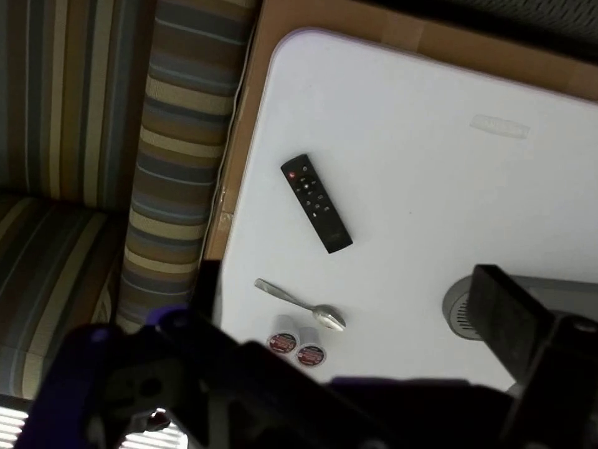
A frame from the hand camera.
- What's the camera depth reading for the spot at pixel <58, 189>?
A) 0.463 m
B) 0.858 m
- B
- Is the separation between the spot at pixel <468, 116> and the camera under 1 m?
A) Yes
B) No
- A
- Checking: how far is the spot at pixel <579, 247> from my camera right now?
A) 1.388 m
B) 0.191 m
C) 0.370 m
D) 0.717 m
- D
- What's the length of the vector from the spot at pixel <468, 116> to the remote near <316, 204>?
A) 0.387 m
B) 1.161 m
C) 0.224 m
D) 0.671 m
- C
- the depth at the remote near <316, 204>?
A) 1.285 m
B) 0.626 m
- B
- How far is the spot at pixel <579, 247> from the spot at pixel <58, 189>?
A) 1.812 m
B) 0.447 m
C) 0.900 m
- C
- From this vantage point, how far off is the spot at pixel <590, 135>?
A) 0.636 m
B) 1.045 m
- A
